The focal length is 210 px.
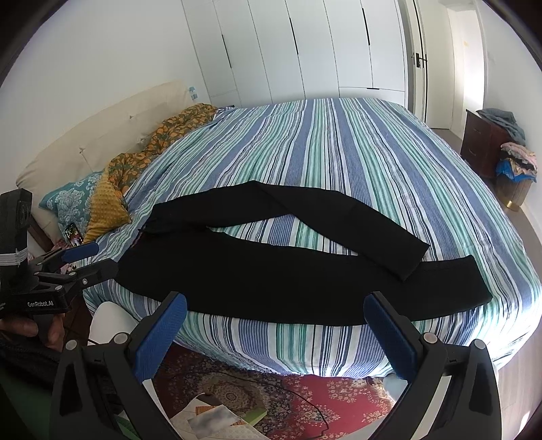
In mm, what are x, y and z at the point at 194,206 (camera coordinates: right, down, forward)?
(-260, -85, 646)

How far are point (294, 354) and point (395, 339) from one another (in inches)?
11.48

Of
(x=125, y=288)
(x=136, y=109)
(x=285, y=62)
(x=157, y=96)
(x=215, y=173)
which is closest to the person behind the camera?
(x=125, y=288)

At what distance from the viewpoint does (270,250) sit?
0.45 metres

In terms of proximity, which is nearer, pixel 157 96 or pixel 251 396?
pixel 251 396

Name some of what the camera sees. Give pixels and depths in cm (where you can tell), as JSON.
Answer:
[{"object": "pillows", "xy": [102, 203], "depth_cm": 64.4}, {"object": "red patterned rug", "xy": [332, 403], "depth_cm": 52.7}, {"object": "dark wooden cabinet", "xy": [481, 146]}]

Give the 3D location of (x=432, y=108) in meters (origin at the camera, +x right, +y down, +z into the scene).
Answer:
(2.121, -1.661, 1.786)

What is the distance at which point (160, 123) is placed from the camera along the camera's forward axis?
4.139 feet

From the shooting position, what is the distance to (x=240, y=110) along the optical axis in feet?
5.28

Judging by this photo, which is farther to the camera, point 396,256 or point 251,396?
point 251,396

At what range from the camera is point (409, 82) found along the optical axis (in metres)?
1.58

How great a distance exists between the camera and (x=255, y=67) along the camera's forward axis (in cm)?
186.2

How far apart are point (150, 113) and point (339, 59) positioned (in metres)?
1.96

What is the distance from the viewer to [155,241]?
0.56 m

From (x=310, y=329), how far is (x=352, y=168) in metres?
0.53

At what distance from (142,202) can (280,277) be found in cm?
75.0

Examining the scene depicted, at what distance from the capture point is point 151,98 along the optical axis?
115.9 cm

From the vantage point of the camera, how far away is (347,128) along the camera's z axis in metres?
0.89
